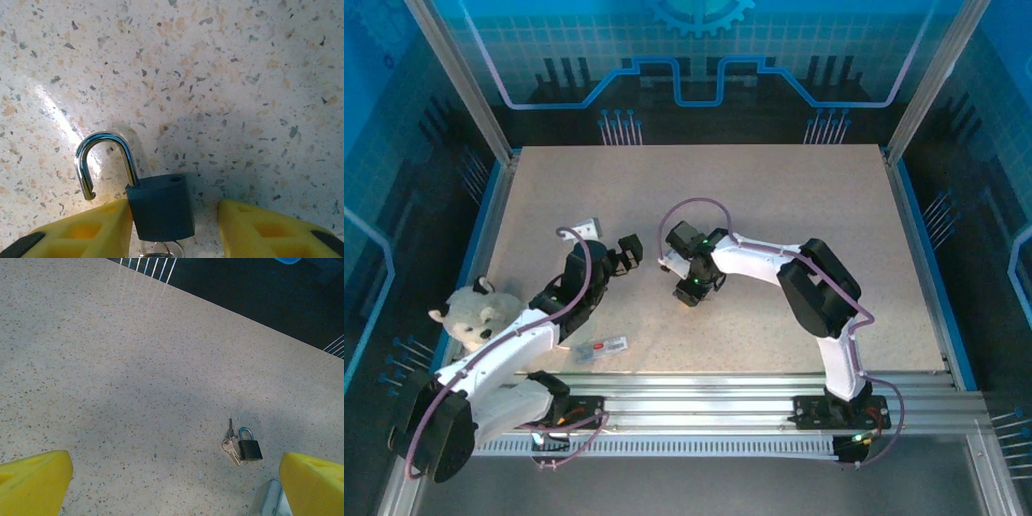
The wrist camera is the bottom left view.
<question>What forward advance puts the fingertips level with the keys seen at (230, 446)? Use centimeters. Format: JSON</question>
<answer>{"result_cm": 16.8}</answer>
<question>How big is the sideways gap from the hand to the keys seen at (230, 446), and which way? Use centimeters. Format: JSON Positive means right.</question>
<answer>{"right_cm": 8.2}</answer>
